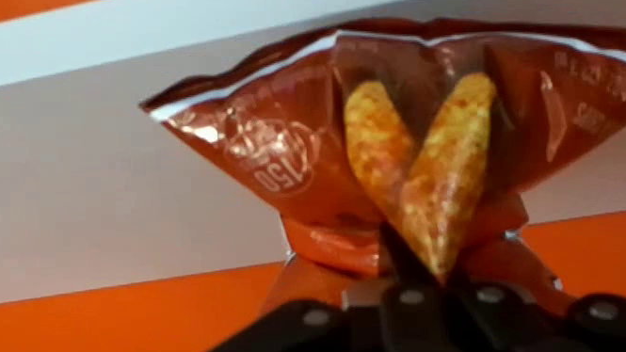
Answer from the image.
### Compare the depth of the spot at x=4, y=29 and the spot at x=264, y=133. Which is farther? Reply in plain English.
Probably the spot at x=4, y=29.

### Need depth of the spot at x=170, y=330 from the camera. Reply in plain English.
Roughly 0.385m.

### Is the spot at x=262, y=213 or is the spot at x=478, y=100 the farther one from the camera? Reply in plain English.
I think the spot at x=262, y=213.

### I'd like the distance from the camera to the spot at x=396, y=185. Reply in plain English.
It's about 0.141m away.

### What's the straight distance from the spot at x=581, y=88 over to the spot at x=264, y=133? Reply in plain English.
About 0.067m apart.

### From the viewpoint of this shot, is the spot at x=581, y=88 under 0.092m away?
nope

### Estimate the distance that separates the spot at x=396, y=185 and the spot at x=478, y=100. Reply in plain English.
The distance is about 0.024m.

